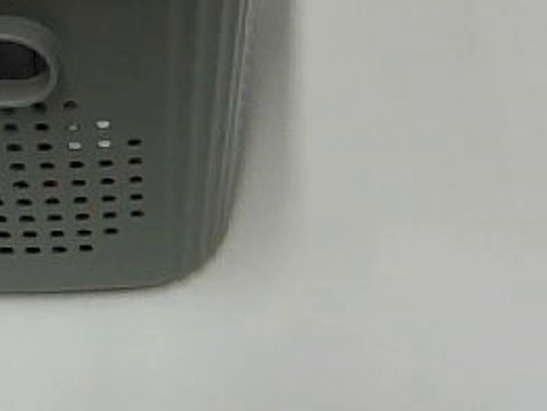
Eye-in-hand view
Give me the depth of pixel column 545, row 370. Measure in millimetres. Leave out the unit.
420
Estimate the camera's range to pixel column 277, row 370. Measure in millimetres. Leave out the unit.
410
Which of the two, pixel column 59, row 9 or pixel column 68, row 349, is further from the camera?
pixel column 68, row 349
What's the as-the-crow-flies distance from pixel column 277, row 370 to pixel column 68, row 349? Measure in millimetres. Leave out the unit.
84
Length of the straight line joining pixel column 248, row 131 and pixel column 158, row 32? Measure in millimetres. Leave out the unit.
183
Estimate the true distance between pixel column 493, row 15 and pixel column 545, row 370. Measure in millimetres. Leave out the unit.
219
